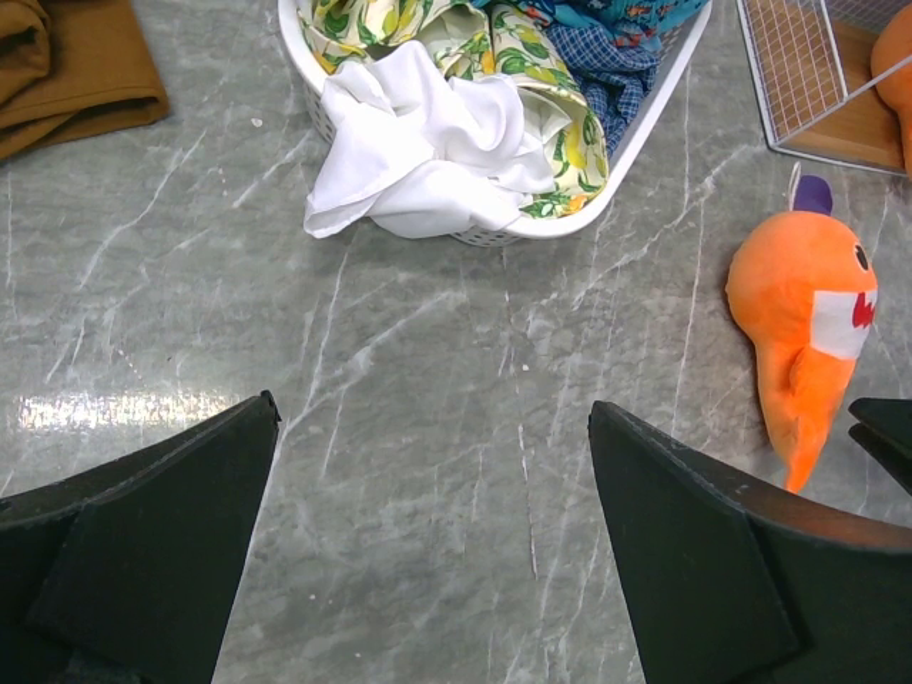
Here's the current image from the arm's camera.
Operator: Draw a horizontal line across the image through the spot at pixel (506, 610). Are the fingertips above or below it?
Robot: above
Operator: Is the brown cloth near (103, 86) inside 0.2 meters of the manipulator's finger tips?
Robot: no
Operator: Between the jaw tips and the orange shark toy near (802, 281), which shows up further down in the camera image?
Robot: the jaw tips
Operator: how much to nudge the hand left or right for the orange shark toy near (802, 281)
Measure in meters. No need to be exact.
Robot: right 0.27 meters
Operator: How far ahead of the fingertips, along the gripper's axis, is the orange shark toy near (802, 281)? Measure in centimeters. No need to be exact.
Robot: about 23 centimeters
